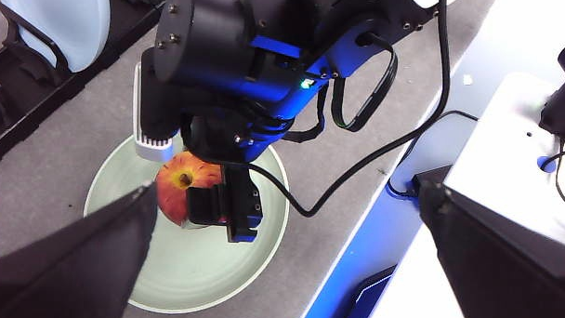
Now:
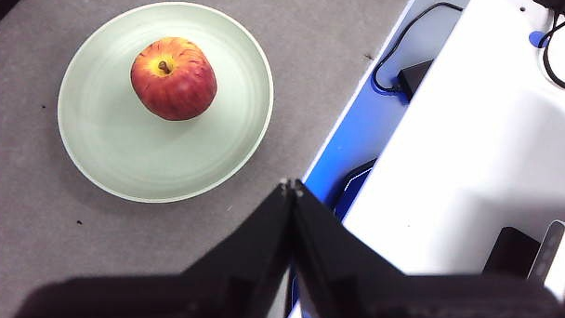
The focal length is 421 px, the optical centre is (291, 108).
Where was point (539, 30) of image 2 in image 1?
[545, 155]
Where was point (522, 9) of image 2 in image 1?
[529, 134]
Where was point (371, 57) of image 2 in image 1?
[384, 172]
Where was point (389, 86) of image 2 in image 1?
[404, 190]
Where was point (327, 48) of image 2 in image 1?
[342, 162]
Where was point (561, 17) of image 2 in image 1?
out of view
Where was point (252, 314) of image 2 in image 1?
on the gripper
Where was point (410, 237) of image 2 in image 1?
out of view
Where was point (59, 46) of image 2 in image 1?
[93, 148]
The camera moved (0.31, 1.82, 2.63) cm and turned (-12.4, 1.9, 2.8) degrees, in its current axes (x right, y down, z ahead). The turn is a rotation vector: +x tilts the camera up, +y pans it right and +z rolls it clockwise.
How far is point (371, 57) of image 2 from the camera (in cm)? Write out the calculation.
Same point in image 1: (384, 172)
Lens distortion: small
Corrected for the turn = (384, 172) rotated by (12.4, -1.9, -2.8) degrees = (369, 76)
Disparity in y = 76 - 57 = 19 px
Pixels from centre = 76 - 108 = -32 px
Depth = (focal length * move down - pixels from centre * move ahead) / disparity = (421 * 1.82 - (-32) * 2.63) / 19 = (766.22 - (-84.16)) / 19 = 850.38 / 19 = 44.8 cm
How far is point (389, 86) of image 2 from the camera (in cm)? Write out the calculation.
Same point in image 1: (404, 190)
Lens distortion: small
Corrected for the turn = (404, 190) rotated by (12.4, -1.9, -2.8) degrees = (389, 92)
Disparity in y = 92 - 86 = 6 px, too small to triangulate
Estimated depth ~ 130.1 cm
